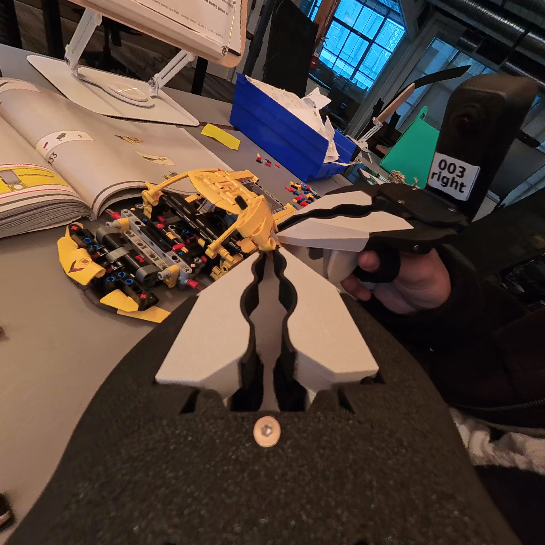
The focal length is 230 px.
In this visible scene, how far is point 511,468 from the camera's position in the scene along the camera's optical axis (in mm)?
160

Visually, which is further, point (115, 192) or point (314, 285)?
point (115, 192)

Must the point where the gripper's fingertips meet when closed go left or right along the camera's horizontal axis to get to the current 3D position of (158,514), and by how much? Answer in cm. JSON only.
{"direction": "left", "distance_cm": 2.0}

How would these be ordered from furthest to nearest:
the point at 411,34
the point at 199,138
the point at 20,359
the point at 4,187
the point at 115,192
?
the point at 411,34 → the point at 199,138 → the point at 115,192 → the point at 4,187 → the point at 20,359

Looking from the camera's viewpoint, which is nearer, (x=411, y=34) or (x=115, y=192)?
(x=115, y=192)

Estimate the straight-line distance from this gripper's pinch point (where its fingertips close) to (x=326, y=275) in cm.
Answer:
6.3

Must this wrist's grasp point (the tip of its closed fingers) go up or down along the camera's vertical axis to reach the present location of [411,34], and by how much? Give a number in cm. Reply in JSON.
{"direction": "up", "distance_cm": 517.1}

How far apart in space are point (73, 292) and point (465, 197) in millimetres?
312

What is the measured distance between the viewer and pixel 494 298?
0.264 m

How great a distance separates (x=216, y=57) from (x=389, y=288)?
474 mm

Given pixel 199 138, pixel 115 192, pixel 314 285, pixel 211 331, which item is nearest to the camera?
pixel 211 331

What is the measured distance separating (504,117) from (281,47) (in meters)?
1.415

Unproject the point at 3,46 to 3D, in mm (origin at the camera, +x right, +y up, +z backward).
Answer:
(-401, 336, -340)

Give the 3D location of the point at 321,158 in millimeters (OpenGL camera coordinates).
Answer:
(105, 247, -494)

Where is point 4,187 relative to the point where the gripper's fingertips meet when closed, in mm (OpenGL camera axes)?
(-196, 48, -15)

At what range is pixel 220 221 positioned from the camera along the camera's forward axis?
231 millimetres

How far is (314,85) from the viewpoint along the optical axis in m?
4.459

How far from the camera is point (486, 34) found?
4.290 metres

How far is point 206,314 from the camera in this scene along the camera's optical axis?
8.5 centimetres

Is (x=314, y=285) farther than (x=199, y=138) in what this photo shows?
No

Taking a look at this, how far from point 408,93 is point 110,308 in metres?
1.708

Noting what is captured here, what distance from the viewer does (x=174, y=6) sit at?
1.045 feet

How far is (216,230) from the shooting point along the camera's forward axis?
0.222 m

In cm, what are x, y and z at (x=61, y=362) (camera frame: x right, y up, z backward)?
(-13.0, -5.6, -14.1)

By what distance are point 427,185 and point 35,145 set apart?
0.376 metres

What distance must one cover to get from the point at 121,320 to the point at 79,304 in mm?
31

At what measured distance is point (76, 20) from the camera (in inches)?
69.17
